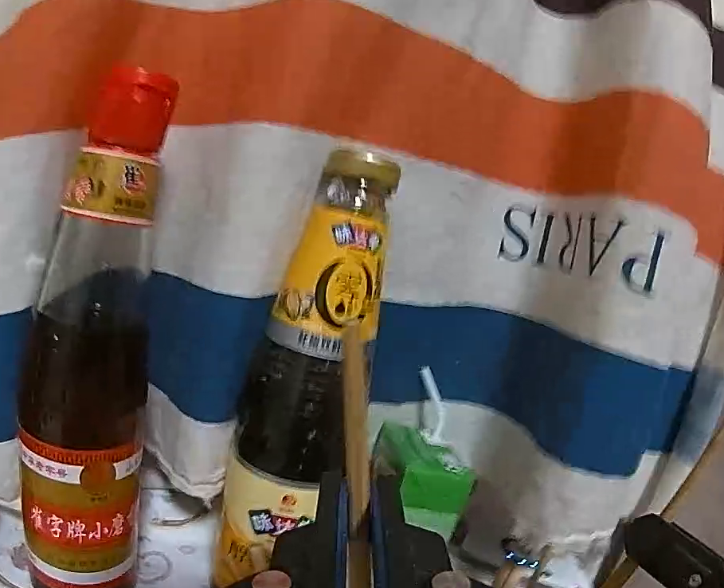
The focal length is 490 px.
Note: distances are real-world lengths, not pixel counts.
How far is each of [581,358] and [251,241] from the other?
173 mm

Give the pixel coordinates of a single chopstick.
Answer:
[357, 436]

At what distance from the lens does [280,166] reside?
0.209 metres

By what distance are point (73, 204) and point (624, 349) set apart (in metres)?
0.260

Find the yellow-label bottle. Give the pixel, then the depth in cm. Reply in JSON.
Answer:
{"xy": [307, 372], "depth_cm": 20.4}

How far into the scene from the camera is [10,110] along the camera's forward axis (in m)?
0.162

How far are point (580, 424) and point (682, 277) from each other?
9.8 centimetres

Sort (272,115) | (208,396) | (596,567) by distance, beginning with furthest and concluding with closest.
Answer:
(596,567), (208,396), (272,115)

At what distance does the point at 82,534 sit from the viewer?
0.574 feet

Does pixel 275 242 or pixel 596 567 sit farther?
pixel 596 567

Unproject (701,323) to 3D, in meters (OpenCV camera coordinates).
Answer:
(0.241, 0.013, 0.288)

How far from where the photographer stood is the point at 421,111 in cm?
23.8

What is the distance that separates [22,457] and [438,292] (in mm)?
236

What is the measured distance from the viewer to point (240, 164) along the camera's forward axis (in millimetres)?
209

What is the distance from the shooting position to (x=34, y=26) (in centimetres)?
15.7

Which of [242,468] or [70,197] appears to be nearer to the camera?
[70,197]

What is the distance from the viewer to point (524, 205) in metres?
0.293

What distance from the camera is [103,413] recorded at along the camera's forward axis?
0.591 feet

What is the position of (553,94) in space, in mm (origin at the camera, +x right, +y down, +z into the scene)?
(121, -131, 279)
